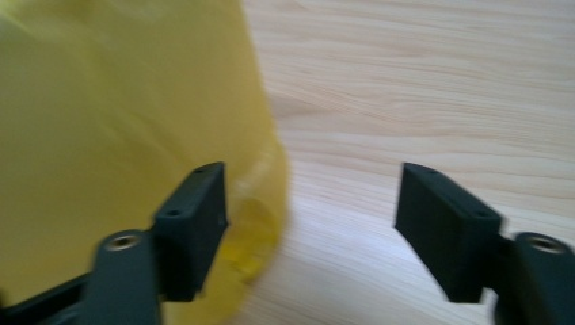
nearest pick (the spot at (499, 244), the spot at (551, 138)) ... the spot at (499, 244)
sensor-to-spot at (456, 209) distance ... 7 cm
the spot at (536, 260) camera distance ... 6 cm
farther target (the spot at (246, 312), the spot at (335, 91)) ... the spot at (335, 91)
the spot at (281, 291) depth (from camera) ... 15 cm
